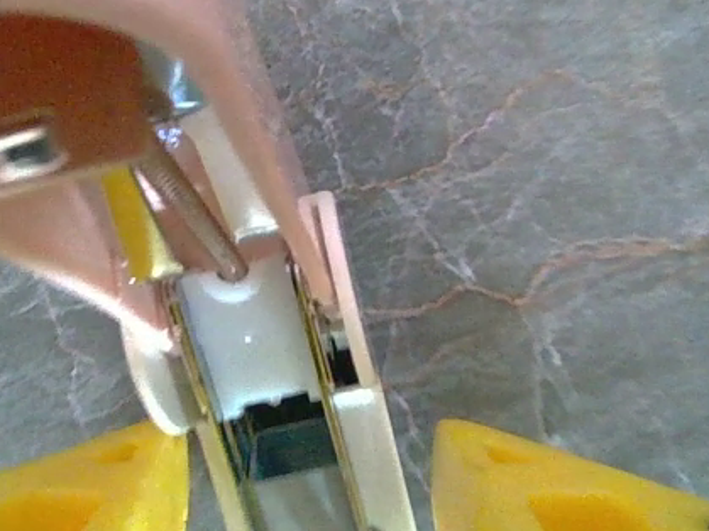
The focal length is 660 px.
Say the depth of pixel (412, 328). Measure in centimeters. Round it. 10 cm
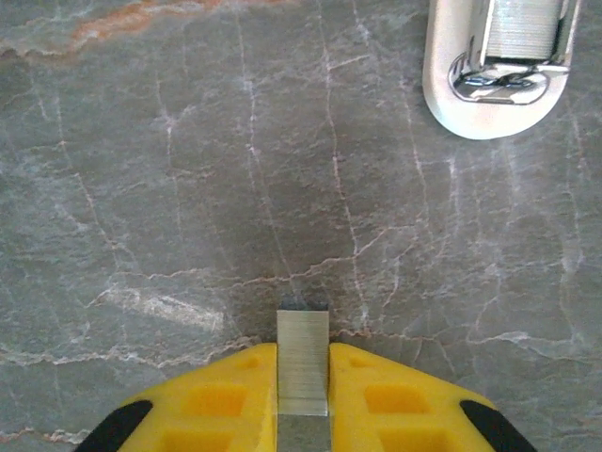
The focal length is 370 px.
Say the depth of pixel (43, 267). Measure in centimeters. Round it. 10 cm
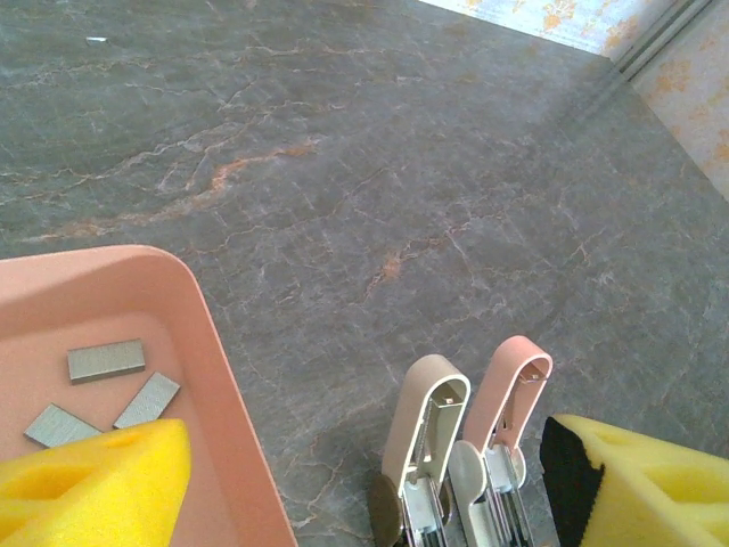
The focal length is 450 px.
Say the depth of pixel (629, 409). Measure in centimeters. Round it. 30 cm
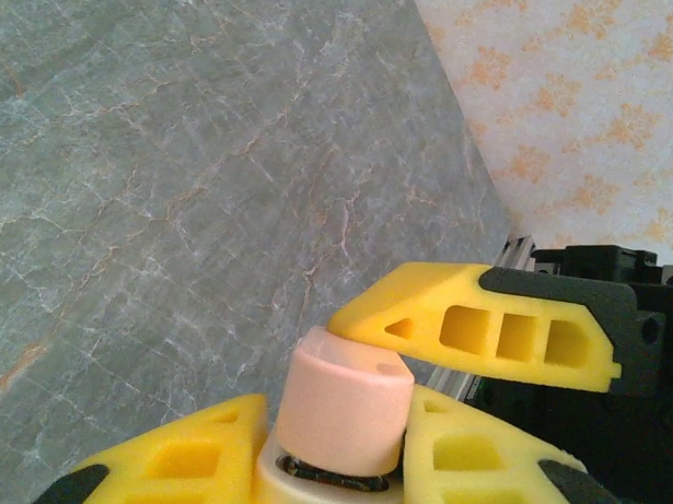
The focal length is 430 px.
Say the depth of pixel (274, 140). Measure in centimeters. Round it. 29 cm
